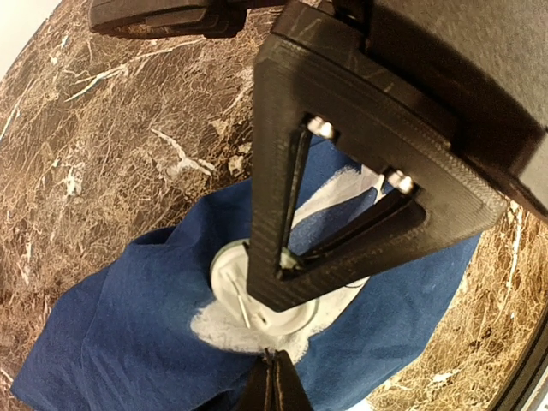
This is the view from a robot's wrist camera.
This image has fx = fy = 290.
The range from the camera to point 279,59 is 2 inches.
The depth of point 199,263 is 6 inches.
Seen from the camera, point 134,220 lies at a depth of 9 inches.
The range from the camera to point 136,32 is 3 inches.
In this image, the depth of point 245,281 is roughly 4 inches.
